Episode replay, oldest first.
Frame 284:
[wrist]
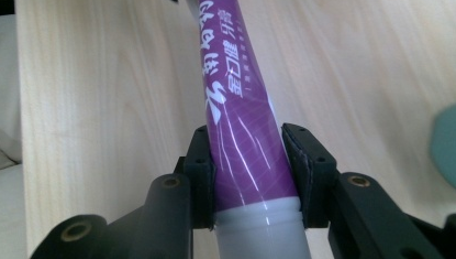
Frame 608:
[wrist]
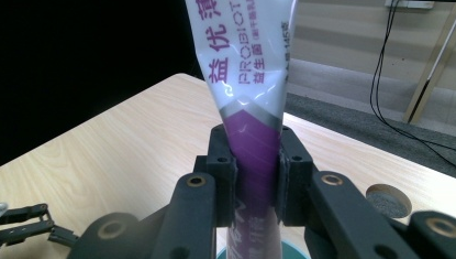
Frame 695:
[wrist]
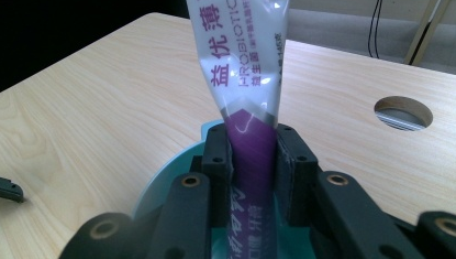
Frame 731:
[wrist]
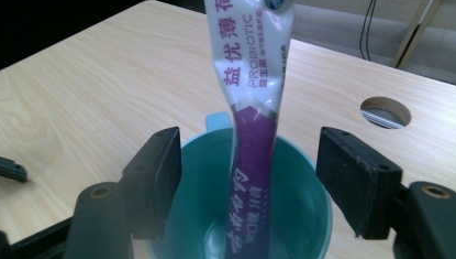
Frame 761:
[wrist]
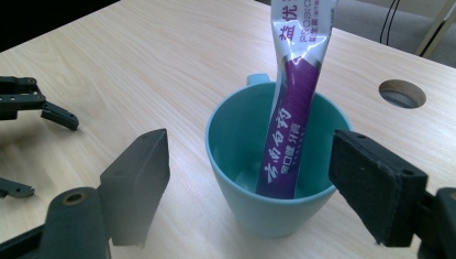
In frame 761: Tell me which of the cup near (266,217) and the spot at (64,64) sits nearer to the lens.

The cup near (266,217)

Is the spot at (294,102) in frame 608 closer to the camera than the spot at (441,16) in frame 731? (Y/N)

N

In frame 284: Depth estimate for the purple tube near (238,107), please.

Around 3.1 inches

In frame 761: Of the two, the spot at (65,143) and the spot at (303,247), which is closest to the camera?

The spot at (303,247)

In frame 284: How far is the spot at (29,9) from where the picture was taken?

Around 7.0 inches

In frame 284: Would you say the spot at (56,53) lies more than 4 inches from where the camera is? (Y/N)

Y

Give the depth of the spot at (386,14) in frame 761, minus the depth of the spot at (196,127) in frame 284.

42.4 inches

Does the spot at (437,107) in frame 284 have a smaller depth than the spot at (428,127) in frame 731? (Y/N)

Y

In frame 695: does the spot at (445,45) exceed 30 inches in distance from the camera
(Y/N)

Y

